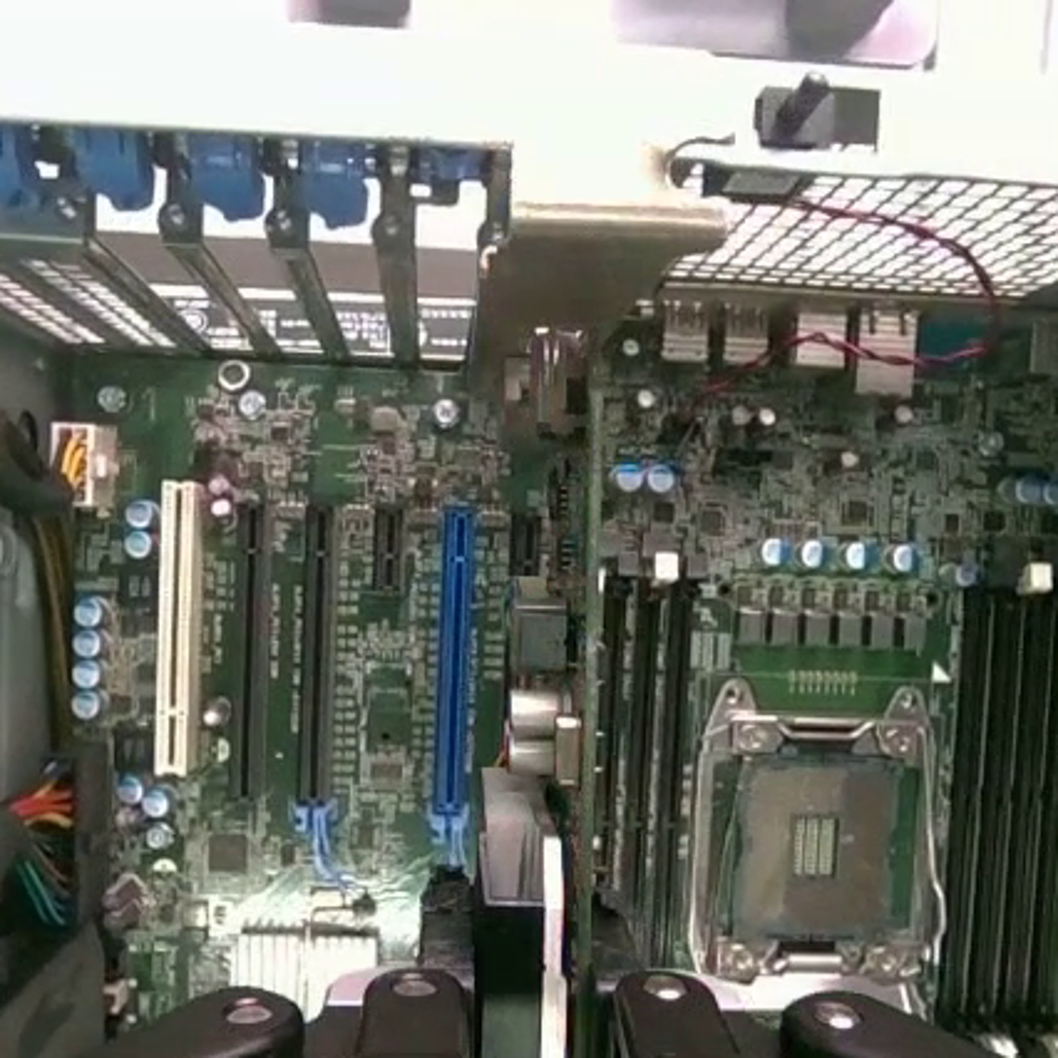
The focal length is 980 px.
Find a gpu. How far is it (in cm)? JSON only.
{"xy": [517, 855], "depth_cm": 13.7}
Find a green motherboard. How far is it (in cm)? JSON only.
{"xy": [378, 497], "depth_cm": 29.7}
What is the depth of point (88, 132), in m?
0.169
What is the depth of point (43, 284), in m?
0.216
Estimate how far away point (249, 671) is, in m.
0.290
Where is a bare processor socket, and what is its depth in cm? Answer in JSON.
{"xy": [815, 835], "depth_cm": 30.7}
